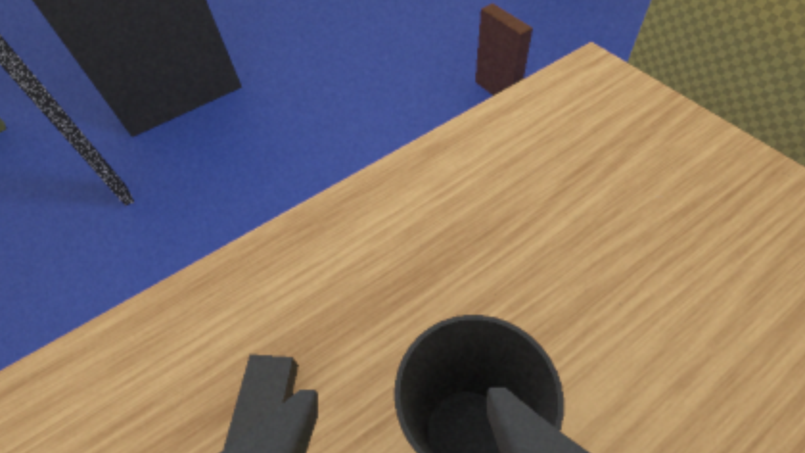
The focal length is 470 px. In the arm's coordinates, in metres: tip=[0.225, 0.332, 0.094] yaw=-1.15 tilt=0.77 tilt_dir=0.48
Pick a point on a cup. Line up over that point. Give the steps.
Cup: at (459, 388)
Going straight down, the gripper lands at: (410, 435)
Gap right in the image ~ 0.031 m
Gap up in the image ~ 0.047 m
Image right, in the arm's axes = (cos(yaw), sin(yaw)) = (cos(-1.15), sin(-1.15)) = (0.408, -0.913)
Image up, in the arm's axes = (-sin(yaw), cos(yaw)) = (0.913, 0.408)
Move = gap right * image right + gap up * image up = 0.031 * (0.408, -0.913) + 0.047 * (0.913, 0.408) = (0.056, -0.009) m
Target = tip + move = (0.225, 0.332) + (0.056, -0.009) = (0.281, 0.323) m
Distance to move = sqrt(0.056**2 + (-0.009)**2) = 0.057 m
Lined up already (within 0.02 m)? 0.057 >= 0.02, so no
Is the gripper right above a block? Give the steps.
Block: at (261, 392)
Going straight down, the gripper lands at: (410, 435)
Gap right in the image ~ -0.104 m
Gap up in the image ~ 0.046 m
Image right, in the arm's axes = (cos(yaw), sin(yaw)) = (cos(-1.15), sin(-1.15)) = (0.408, -0.913)
Image up, in the arm's axes = (-sin(yaw), cos(yaw)) = (0.913, 0.408)
Move = gap right * image right + gap up * image up = -0.104 * (0.408, -0.913) + 0.046 * (0.913, 0.408) = (0.000, 0.114) m
Target = tip + move = (0.225, 0.332) + (0.000, 0.114) = (0.225, 0.446) m
Distance to move = sqrt(0.000**2 + 0.114**2) = 0.114 m
Lined up (within 0.02 m)? 0.114 >= 0.02, so no
